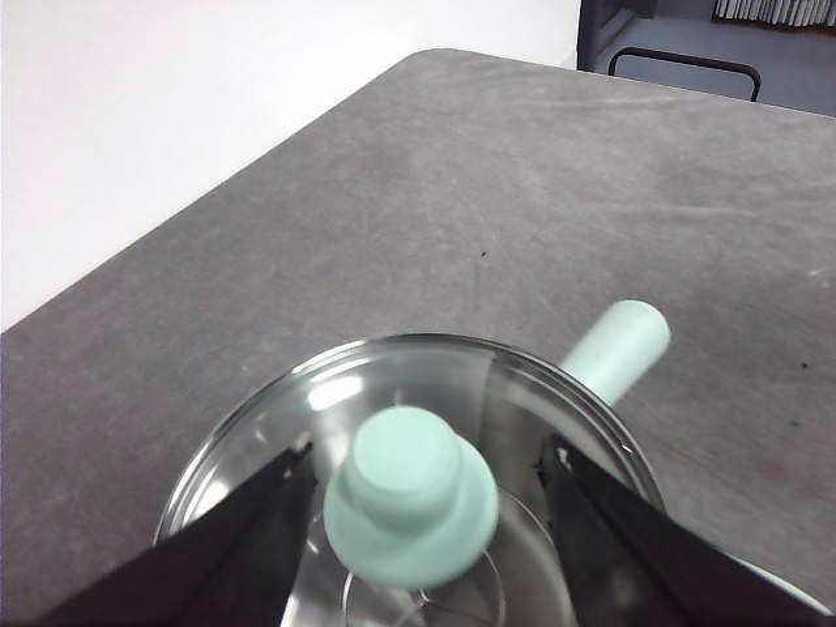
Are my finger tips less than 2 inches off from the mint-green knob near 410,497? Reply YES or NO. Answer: YES
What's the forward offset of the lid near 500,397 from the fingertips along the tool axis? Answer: 4 inches
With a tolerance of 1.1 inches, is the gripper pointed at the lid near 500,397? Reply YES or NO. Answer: NO
